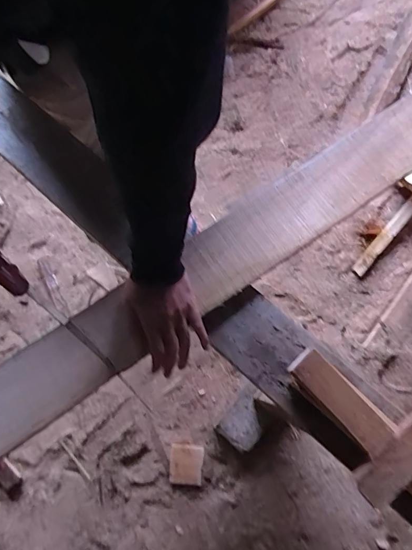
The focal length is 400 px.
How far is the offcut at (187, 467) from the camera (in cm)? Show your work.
Endpoints: (186, 443), (186, 486)
Actual size ≈ 12.7 cm
Size in pixels = 486 - 443 = 43 px
Depth = focal length × actual size / size in pixels = 400 × 12.7 / 43 = 118.1 cm
